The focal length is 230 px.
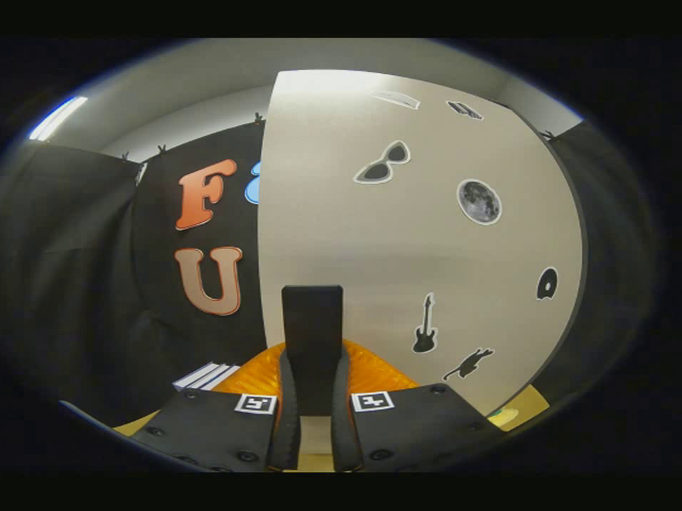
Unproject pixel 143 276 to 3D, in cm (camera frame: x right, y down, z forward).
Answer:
(-83.2, 9.4, 72.7)

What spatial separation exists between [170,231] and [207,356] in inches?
24.19

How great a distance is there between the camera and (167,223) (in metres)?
0.760

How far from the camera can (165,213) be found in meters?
0.764

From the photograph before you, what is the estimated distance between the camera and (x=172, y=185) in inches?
30.40

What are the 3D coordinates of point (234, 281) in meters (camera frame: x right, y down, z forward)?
(-0.353, 0.098, 0.716)

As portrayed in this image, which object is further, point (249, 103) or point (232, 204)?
point (249, 103)

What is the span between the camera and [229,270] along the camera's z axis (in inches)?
28.23

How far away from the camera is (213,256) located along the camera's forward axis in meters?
0.725

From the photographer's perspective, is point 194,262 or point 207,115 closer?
point 194,262

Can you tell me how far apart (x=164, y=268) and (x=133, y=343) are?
0.439m

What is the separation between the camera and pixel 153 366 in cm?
67.1

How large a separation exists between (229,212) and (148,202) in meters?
0.501

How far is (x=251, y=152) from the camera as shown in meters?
0.737

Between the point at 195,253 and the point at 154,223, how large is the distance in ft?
0.994

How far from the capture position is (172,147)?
0.818 meters

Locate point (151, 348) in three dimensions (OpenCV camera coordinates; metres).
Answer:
(-0.826, 0.474, 0.694)

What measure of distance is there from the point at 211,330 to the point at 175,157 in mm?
925

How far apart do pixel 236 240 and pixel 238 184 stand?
0.772 ft

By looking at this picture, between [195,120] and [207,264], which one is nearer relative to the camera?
[207,264]

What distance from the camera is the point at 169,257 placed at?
2.471ft
